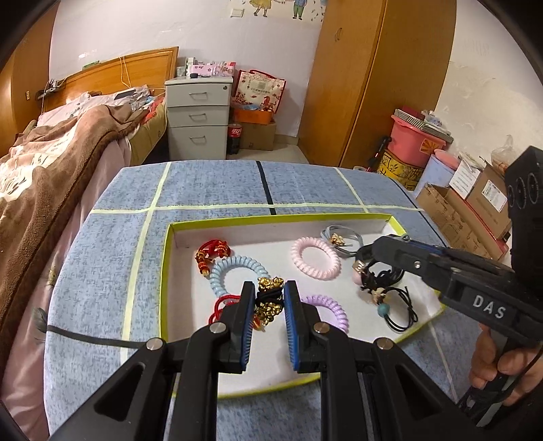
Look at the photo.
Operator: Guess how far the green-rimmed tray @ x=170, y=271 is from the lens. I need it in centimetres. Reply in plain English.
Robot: The green-rimmed tray @ x=170, y=271 has a depth from the camera of 16 cm.
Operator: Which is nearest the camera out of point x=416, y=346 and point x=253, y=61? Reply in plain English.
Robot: Between point x=416, y=346 and point x=253, y=61, the lens is nearest to point x=416, y=346.
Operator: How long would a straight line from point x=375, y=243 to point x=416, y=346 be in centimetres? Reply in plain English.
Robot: distance from point x=375, y=243 to point x=416, y=346 is roughly 14 cm
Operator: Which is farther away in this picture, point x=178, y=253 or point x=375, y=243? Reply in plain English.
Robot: Between point x=375, y=243 and point x=178, y=253, the one that lies farther from the camera is point x=178, y=253.
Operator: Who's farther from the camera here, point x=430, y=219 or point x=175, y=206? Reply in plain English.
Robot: Between point x=430, y=219 and point x=175, y=206, the one lying at greater depth is point x=430, y=219.
